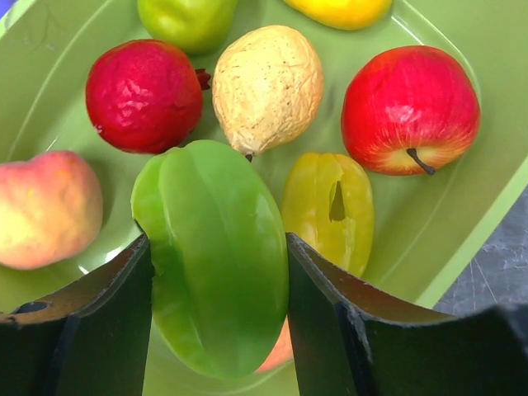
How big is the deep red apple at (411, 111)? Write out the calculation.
Physical size ≈ 7.7 cm
Opposite edges: (411, 46), (411, 174)
Apparent size = 174 − 46 = 128 px
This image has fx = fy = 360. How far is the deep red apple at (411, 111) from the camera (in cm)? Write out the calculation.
Depth = focal length × physical size ÷ apparent size = 360 × 7.7 ÷ 128 = 21.7 cm
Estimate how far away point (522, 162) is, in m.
0.185
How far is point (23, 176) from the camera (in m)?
0.197
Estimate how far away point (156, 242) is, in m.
0.125
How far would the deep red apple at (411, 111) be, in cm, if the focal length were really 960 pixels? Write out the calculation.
Depth = focal length × physical size ÷ apparent size = 960 × 7.7 ÷ 128 = 57.8 cm
